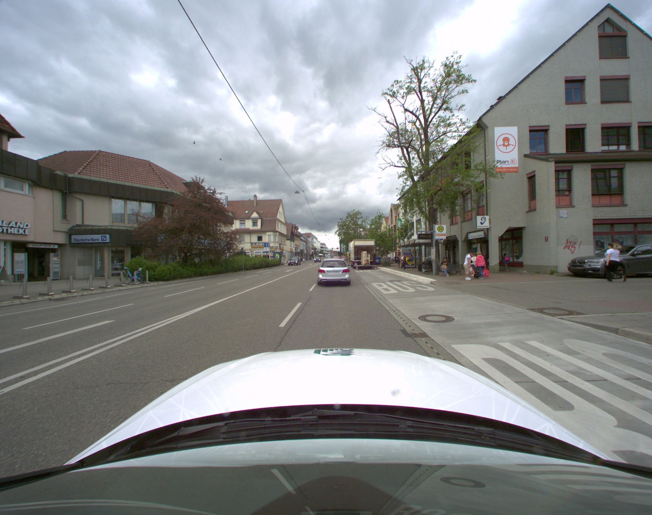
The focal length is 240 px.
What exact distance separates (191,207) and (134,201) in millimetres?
6471

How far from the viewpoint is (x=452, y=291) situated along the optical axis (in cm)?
970

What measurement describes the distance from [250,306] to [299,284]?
610 cm

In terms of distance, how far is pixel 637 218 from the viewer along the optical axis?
14464mm

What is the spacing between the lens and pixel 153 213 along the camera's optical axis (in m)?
23.3

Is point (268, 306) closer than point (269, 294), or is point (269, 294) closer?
point (268, 306)

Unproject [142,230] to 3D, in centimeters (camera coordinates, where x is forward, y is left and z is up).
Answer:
(1945, 1503, 200)

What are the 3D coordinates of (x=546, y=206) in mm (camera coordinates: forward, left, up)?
(14585, -12922, 2899)

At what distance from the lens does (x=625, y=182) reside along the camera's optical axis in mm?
14544

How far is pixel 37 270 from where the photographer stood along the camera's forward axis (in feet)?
64.5

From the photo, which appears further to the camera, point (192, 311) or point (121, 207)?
point (121, 207)

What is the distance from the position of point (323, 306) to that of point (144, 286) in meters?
13.5

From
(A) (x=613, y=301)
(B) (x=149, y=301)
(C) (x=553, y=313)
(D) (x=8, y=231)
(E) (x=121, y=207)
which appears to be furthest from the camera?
(E) (x=121, y=207)

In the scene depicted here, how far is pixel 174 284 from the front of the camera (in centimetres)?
1637

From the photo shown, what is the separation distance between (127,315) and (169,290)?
6537 mm

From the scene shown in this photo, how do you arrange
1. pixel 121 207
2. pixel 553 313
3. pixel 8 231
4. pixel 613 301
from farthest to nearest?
pixel 121 207 → pixel 8 231 → pixel 613 301 → pixel 553 313

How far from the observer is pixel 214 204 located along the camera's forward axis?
20375 millimetres

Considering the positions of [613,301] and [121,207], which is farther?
[121,207]

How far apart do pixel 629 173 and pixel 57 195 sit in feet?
128

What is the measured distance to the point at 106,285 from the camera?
50.3ft

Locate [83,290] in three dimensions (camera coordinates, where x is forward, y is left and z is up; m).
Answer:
(12.64, 12.79, -1.77)

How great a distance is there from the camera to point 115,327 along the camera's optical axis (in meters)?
5.50

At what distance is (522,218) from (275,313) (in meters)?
17.4
